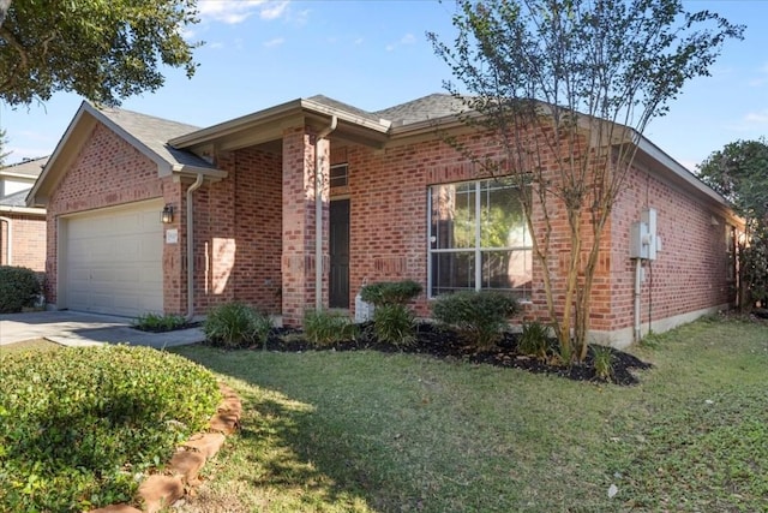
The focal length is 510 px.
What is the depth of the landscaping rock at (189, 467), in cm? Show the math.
Edge pixels: (199, 450), (186, 485)
True size ~ 20.7 cm
Apparent size = sqrt((199 - 186)**2 + (485 - 450)**2) = 37 px
Distance = focal length * true size / apparent size = 510 * 20.7 / 37 = 285.3 cm
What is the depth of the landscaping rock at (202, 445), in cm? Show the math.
Edge pixels: (192, 435), (219, 451)
True size ~ 19.0 cm
Apparent size = sqrt((219 - 192)**2 + (451 - 435)**2) = 31 px
Distance = focal length * true size / apparent size = 510 * 19.0 / 31 = 312.6 cm
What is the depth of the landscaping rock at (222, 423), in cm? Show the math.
Edge pixels: (209, 425), (238, 425)
True size ~ 20.1 cm
Apparent size = 238 - 209 = 29 px
Distance = focal length * true size / apparent size = 510 * 20.1 / 29 = 353.5 cm
